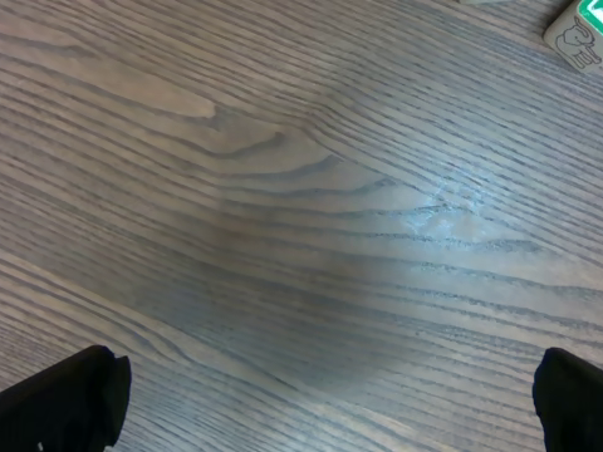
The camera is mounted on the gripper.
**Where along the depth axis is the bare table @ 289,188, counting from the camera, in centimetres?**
21.9

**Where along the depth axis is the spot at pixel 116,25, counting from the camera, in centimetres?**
22.3

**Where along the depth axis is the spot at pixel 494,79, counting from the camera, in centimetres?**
20.7

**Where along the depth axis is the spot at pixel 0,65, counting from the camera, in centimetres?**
23.0

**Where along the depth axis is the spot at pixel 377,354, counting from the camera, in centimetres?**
21.9

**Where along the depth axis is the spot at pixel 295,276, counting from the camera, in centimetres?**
22.1

